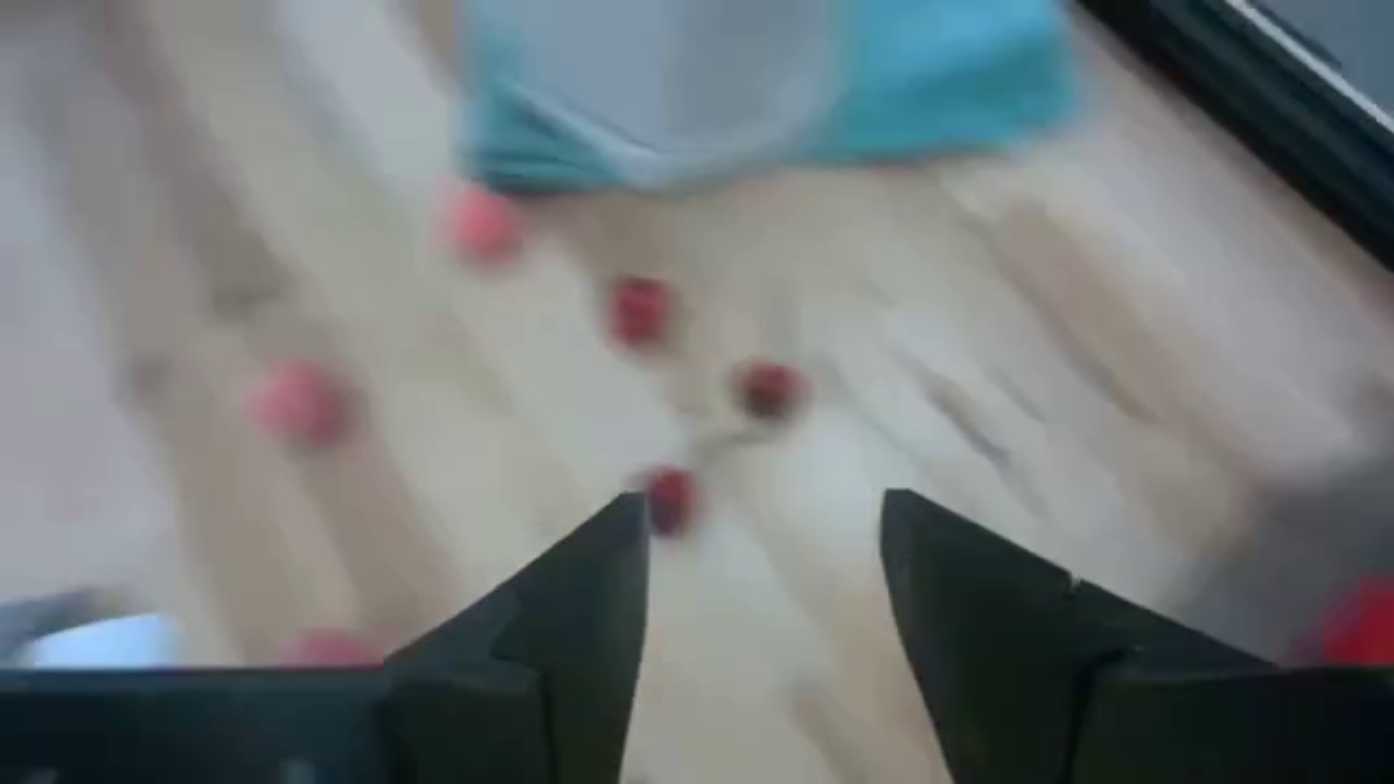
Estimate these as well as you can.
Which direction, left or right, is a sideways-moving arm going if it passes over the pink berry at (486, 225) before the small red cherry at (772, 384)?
right
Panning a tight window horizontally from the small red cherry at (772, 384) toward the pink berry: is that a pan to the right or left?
left
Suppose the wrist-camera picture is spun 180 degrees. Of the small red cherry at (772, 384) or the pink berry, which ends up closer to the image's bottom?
the pink berry
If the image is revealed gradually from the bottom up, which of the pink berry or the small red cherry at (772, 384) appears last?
the pink berry
